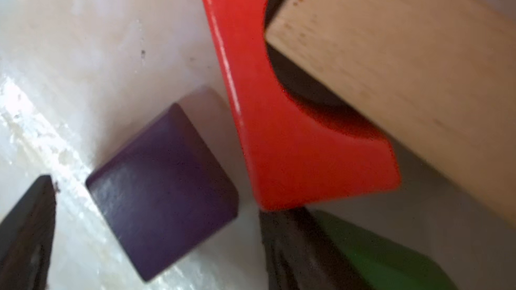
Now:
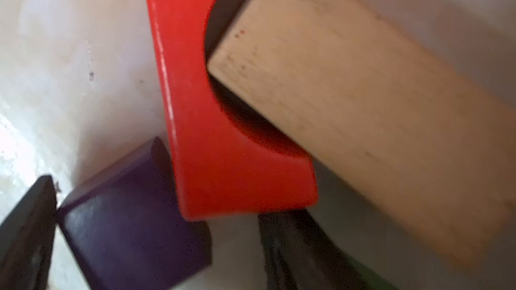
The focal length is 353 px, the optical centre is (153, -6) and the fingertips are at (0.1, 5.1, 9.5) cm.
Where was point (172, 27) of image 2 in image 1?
[229, 16]
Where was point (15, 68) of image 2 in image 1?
[70, 47]
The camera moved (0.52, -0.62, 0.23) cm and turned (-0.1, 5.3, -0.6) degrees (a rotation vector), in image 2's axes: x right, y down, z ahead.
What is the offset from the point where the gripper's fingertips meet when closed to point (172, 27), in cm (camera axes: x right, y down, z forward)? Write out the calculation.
Match in image 1: (229, 16)
Lens distortion: small, but non-square pixels can throw off triangulation
Depth by eye: about 7.6 cm
Right of the camera = (x - centre x) * depth / focal length = (172 - 153) * 7.6 / 353 = 0.4 cm
Down from the camera = (y - centre y) * depth / focal length = (27 - (-6)) * 7.6 / 353 = 0.7 cm
Offset = (right, down, depth) - fingertips = (0.4, 0.7, 7.6) - (0.1, 5.1, 9.5) = (0.3, -4.4, -1.9) cm
Would closing now pinch that exact spot? no
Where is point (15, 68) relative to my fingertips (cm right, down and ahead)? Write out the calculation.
Match in image 1: (70, 47)
Lens distortion: small
With the camera's turn undone = (70, 47) rotated by (0.1, -5.3, 0.6) degrees = (34, 47)
Shift in y = 47 - 68 = -21 px
Pixels from centre = 47 - (-6) = 53 px
Depth = (focal length * move down - pixels from centre * move ahead) / shift = (353 * (-0.62) - 53 * 0.23) / (-21) = (-218.86 - 12.19) / (-21) = -231.05 / (-21) = 11.0 cm
Right of the camera = (x - centre x) * depth / focal length = (15 - 153) * 11.0 / 353 = -4.3 cm
Down from the camera = (y - centre y) * depth / focal length = (68 - (-6)) * 11.0 / 353 = 2.3 cm
Offset = (right, down, depth) - fingertips = (-4.3, 2.3, 11.0) - (0.1, 5.1, 9.5) = (-4.4, -2.8, 1.5) cm
Would closing now pinch that exact spot? no
